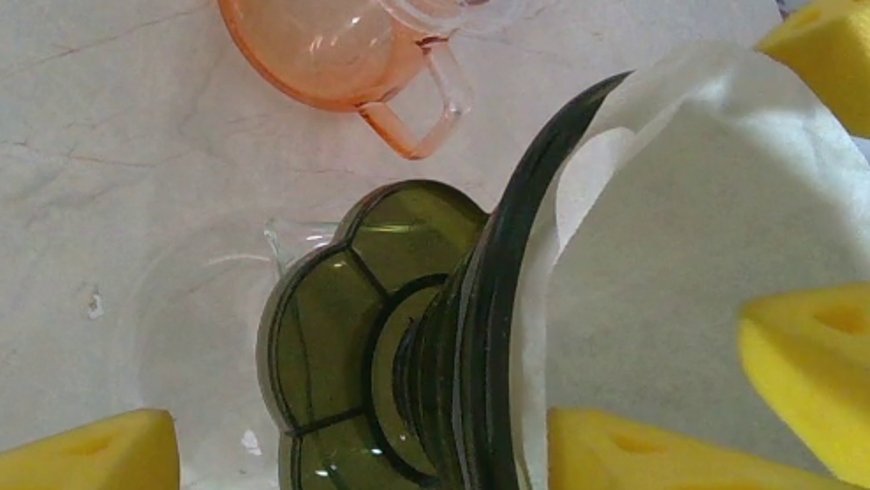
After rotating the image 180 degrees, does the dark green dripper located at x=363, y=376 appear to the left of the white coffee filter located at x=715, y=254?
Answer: no
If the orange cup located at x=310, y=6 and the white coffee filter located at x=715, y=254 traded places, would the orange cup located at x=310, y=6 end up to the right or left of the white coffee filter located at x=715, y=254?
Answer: right
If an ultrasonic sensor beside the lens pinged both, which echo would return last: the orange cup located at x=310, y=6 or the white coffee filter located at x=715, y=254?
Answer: the orange cup
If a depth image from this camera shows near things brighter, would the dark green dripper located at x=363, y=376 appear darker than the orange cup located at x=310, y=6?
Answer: no
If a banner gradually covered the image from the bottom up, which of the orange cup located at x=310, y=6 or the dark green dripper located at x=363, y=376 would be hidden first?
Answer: the dark green dripper
